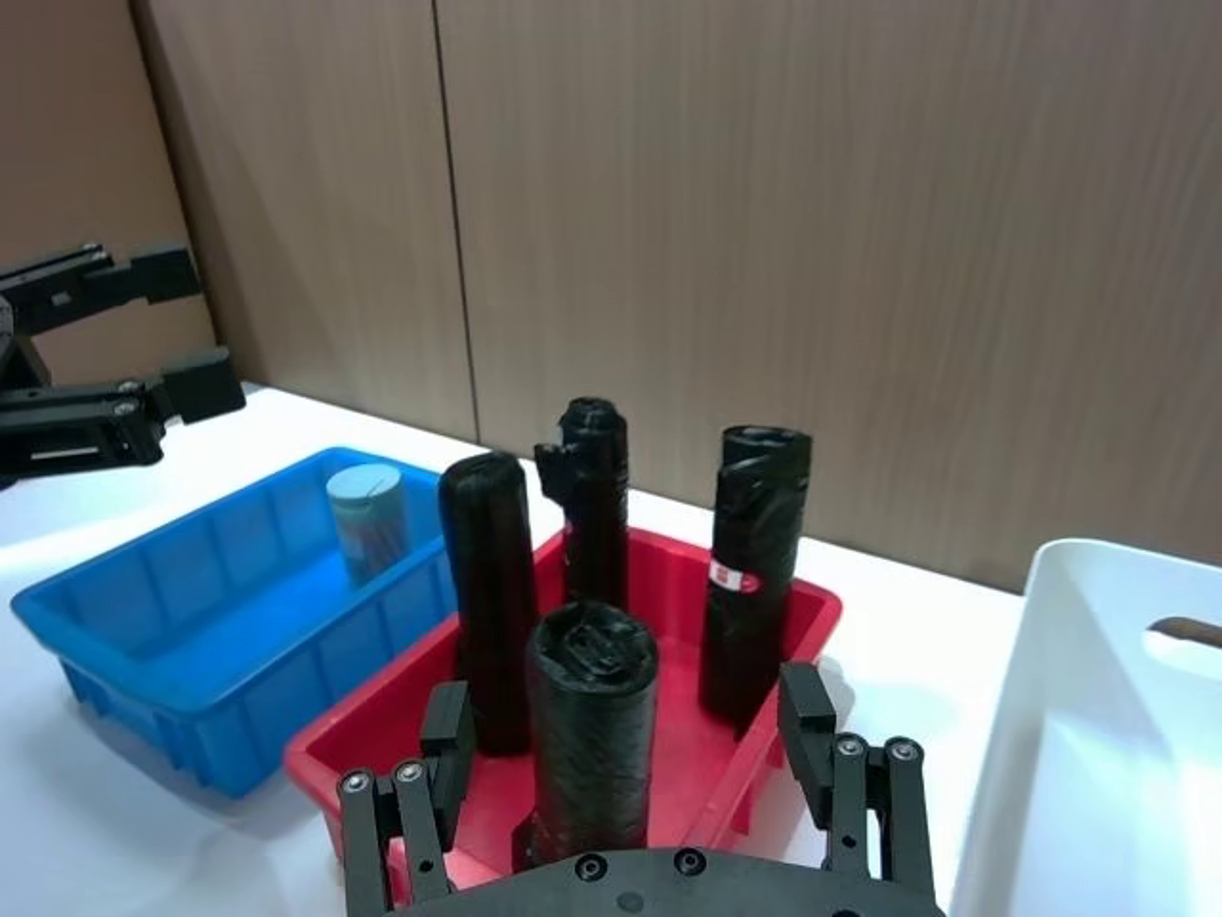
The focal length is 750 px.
From this photo, how wide is the black roll at (485, 520)? No need to be exact.
4cm
Estimate the distance from the camera to the red tray. No need to be exact.
35cm
